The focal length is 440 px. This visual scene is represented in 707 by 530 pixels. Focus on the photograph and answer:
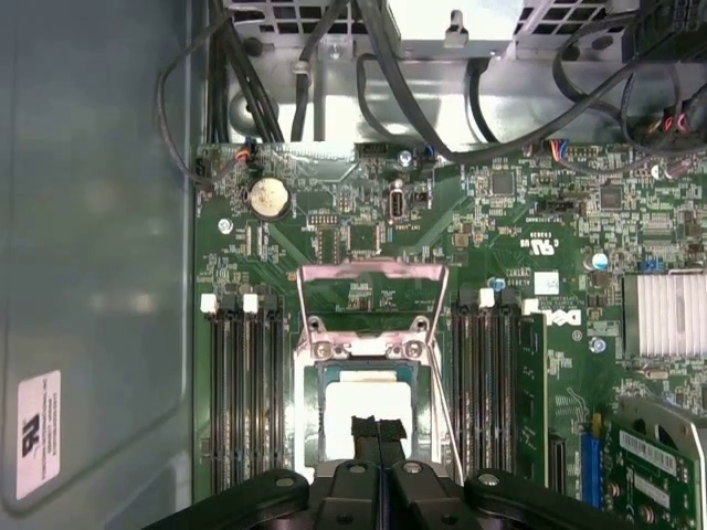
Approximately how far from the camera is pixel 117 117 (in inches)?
6.28

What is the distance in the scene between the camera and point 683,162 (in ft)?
0.77

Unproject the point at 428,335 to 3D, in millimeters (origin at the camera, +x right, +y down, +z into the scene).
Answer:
(38, 33, 220)

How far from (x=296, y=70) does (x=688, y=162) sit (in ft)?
0.72

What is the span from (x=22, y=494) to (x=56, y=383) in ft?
0.09

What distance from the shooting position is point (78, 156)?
0.446 ft

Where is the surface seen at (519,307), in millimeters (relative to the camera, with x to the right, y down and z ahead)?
(84, 19, 220)

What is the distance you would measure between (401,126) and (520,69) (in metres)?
0.08

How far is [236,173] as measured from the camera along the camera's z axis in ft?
0.76

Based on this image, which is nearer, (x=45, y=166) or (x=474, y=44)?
(x=45, y=166)

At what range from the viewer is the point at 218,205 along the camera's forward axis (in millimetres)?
232

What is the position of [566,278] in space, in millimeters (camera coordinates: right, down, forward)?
(113, 4, 232)

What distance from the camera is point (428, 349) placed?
0.23m

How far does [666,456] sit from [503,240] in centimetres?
11.7

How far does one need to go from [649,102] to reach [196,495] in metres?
0.33

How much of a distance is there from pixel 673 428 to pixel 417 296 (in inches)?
4.78

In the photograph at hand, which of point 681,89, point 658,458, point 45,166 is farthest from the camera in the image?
point 681,89

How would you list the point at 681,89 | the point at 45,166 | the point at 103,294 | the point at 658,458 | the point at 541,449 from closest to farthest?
the point at 45,166, the point at 103,294, the point at 658,458, the point at 541,449, the point at 681,89

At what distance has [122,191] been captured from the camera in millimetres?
163

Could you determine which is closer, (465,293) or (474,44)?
(474,44)

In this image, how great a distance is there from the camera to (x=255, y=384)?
0.23 metres

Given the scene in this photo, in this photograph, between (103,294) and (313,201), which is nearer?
(103,294)

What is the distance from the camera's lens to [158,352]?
0.637ft
